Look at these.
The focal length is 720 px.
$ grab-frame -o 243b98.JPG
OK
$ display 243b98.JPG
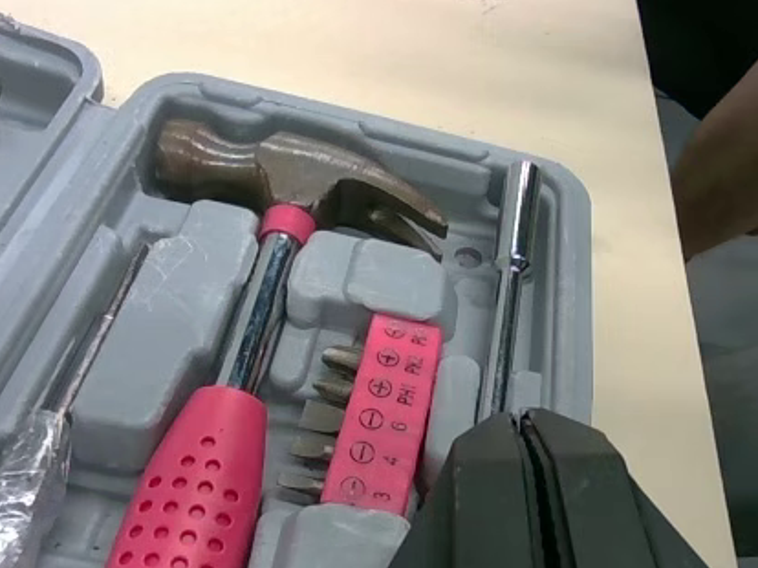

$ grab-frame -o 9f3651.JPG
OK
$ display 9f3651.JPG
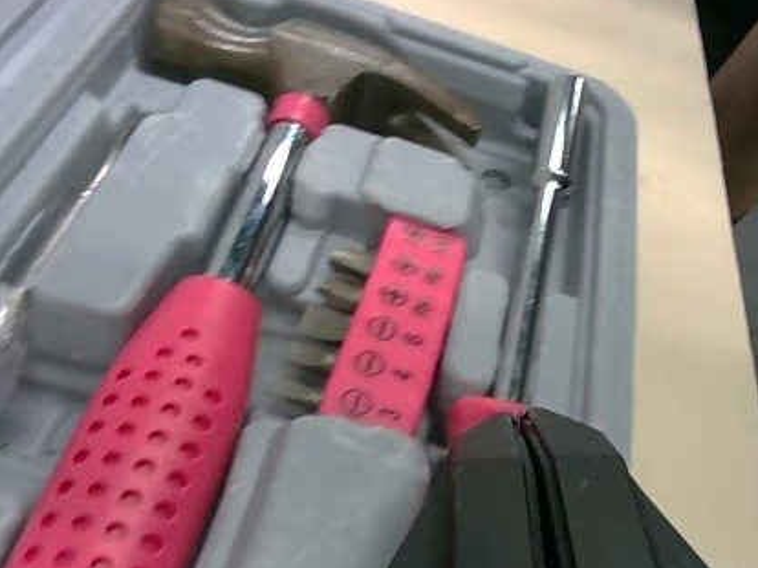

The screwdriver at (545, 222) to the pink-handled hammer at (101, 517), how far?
Measured in 3D, the distance from the screwdriver at (545, 222) to the pink-handled hammer at (101, 517) is 9.8 centimetres.
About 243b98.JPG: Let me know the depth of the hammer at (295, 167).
The range from the camera to the hammer at (295, 167) is 17.4 centimetres.
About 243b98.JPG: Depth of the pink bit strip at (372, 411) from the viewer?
The camera is separated from the pink bit strip at (372, 411) by 14.0 centimetres.
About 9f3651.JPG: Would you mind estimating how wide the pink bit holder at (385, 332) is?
From the image, the width of the pink bit holder at (385, 332) is estimated at 1.6 centimetres.
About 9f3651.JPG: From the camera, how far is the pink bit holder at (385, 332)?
The estimated depth of the pink bit holder at (385, 332) from the camera is 12.1 centimetres.
